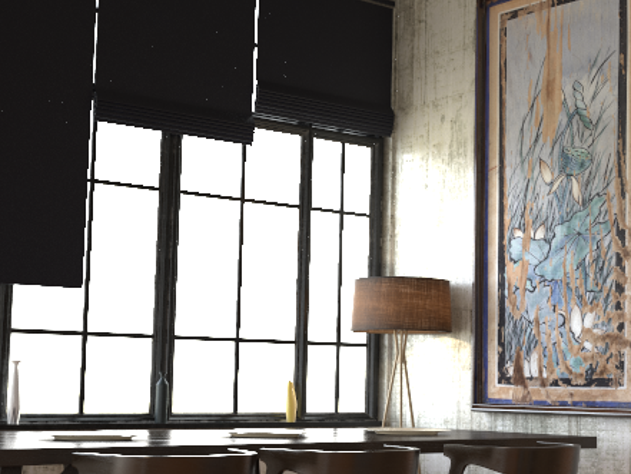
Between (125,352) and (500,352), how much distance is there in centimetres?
261

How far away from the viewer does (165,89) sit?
912 centimetres

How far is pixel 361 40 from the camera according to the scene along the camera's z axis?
10.2 metres

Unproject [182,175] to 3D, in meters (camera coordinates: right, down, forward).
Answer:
(-0.94, -0.44, 9.25)

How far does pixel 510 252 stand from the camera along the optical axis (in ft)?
29.5

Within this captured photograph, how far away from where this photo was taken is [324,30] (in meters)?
9.98

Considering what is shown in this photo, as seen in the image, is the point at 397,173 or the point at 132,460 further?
the point at 397,173

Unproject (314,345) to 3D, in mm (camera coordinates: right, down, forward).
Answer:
(-6, 835, 9792)

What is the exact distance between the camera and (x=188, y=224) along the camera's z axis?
9.24m

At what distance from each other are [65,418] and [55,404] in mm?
115

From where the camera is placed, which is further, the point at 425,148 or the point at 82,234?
the point at 425,148

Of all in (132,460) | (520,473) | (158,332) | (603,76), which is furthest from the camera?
(158,332)

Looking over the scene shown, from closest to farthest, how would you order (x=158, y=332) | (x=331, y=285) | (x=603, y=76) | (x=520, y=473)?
(x=520, y=473)
(x=603, y=76)
(x=158, y=332)
(x=331, y=285)

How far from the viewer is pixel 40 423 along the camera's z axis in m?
8.46

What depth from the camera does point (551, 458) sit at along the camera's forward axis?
6.27m

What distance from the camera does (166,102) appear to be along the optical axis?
911cm

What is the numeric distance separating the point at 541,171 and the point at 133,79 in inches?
114

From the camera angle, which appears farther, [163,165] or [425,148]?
[425,148]

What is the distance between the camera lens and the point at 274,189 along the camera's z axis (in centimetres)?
969

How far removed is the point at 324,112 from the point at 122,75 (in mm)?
1678

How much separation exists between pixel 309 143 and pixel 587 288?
2626 mm

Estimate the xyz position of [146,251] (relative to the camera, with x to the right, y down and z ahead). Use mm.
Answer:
(-1166, 100, 9033)

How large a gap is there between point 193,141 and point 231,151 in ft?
1.03
